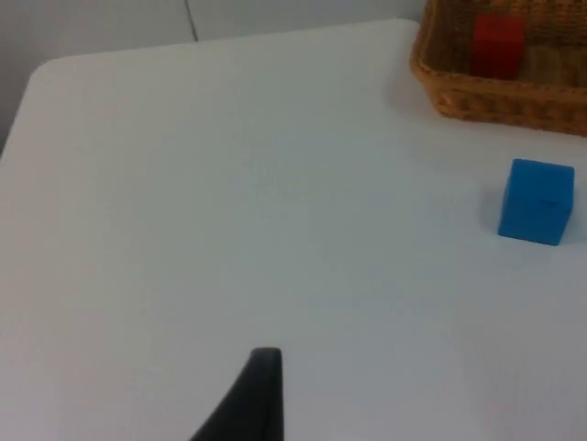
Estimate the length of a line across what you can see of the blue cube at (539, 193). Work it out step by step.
True size ≈ 6.6 cm
Edges: (531, 241), (545, 163)
Size in pixels = √((545 − 531)² + (241 − 163)²) = 79 px
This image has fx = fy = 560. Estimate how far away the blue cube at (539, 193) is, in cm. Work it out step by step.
Depth = focal length × true size / size in pixels = 560 × 6.6 / 79 = 46.8 cm
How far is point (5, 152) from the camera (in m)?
0.617
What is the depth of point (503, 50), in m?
0.585
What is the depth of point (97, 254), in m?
0.513
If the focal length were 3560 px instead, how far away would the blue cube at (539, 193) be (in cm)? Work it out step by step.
Depth = focal length × true size / size in pixels = 3560 × 6.6 / 79 = 297.4 cm
